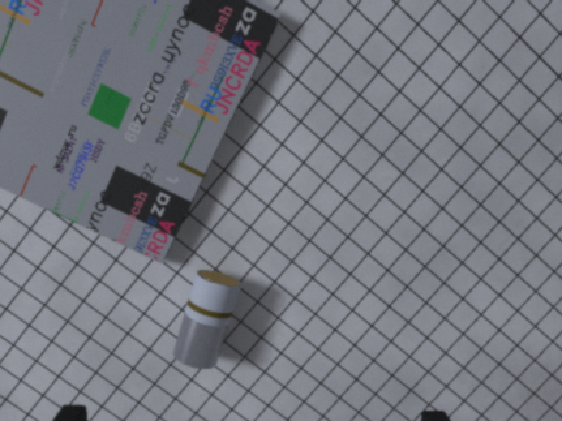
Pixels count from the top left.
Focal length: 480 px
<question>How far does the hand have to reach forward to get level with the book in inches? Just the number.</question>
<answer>5.5</answer>
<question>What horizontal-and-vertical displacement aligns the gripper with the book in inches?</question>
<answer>3.3 to the left, then 3.7 up</answer>
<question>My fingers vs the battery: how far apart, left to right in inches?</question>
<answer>1.1 to the left</answer>
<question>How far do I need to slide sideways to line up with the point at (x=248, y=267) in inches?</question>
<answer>0.2 to the left</answer>
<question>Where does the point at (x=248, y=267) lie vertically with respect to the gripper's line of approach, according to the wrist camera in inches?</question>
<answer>0.1 up</answer>
